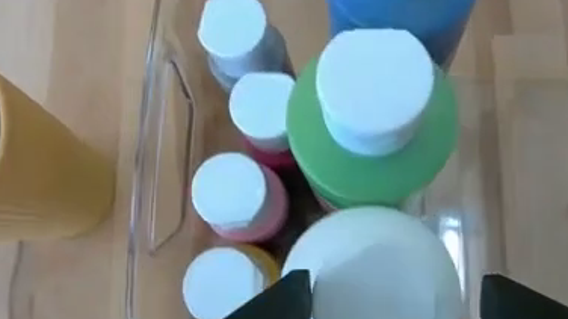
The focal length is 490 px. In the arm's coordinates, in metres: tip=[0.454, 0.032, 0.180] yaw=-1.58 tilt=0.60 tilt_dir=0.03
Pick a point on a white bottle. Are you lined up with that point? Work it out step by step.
White bottle: at (379, 307)
Where the gripper would land if lowered vertically: (398, 293)
Gap right in the image ≈ -0.004 m
Gap up in the image ≈ -0.003 m
Image right, in the arm's axes = (cos(yaw), sin(yaw)) = (cos(-1.58), sin(-1.58)) = (-0.009, -1.000)
Image up, in the arm's axes = (-sin(yaw), cos(yaw)) = (1.000, -0.009)
Move = gap right * image right + gap up * image up = -0.004 * (-0.009, -1.000) + (-0.003) * (1.000, -0.009) = (-0.003, 0.004) m
New position = tip + move = (0.454, 0.032) + (-0.003, 0.004) = (0.451, 0.036) m
Length of the move = sqrt((-0.003)^2 + 0.004^2) = 0.005 m
Lined up (within 0.02 m)? 0.005 < 0.02, so yes
